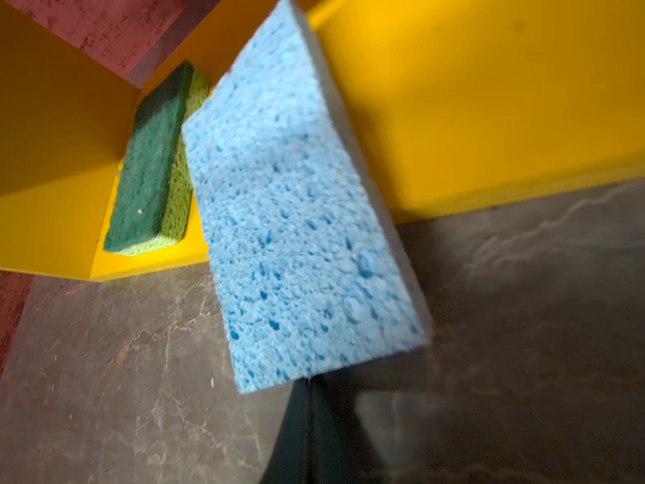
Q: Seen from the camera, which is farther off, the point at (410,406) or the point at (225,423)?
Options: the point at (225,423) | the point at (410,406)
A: the point at (225,423)
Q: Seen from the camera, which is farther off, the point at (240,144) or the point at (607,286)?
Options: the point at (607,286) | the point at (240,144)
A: the point at (240,144)
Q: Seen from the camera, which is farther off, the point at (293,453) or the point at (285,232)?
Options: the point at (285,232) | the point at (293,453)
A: the point at (285,232)
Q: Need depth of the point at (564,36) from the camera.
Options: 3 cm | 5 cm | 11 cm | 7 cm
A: 7 cm
